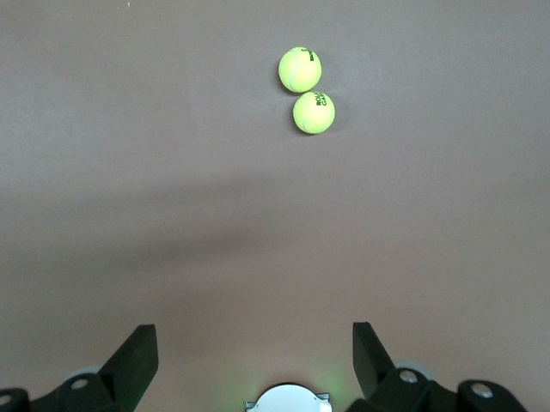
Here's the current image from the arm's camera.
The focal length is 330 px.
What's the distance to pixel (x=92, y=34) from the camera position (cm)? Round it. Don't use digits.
Fifty-four centimetres
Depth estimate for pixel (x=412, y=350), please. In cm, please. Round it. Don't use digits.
Seventy centimetres
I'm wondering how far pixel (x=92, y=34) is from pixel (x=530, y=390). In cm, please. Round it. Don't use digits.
One hundred twelve centimetres
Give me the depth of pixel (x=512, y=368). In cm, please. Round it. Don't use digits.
Seventy-one centimetres
